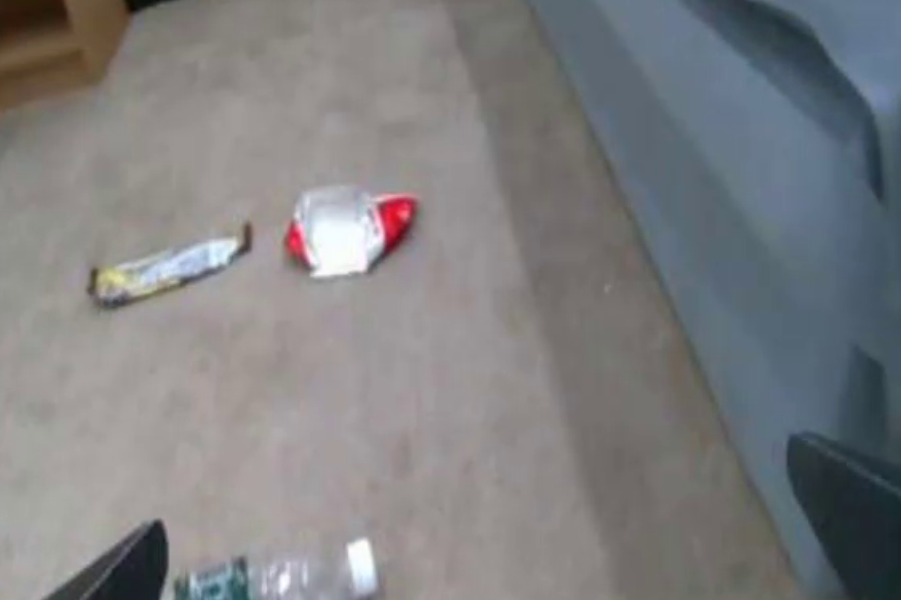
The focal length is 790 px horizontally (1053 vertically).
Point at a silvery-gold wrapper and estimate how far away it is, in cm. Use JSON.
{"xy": [123, 283], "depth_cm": 96.2}
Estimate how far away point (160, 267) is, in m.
0.975
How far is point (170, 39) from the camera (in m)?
1.539
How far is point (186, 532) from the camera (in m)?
0.687
